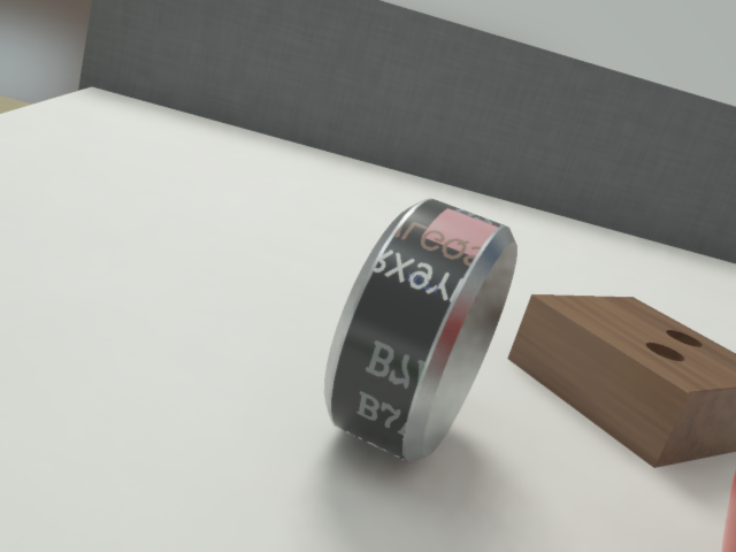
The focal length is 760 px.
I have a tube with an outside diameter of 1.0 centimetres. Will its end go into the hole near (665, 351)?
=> Yep.
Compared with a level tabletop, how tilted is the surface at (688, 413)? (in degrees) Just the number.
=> 90
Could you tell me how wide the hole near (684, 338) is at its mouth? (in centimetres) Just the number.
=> 1.7
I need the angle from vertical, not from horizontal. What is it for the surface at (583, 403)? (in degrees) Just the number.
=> 0
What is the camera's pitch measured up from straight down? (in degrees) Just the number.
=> 72
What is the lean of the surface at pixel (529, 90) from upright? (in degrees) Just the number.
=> 0
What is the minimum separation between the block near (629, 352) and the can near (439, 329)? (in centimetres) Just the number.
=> 6.3
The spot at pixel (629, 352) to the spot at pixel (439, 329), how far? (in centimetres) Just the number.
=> 13.8
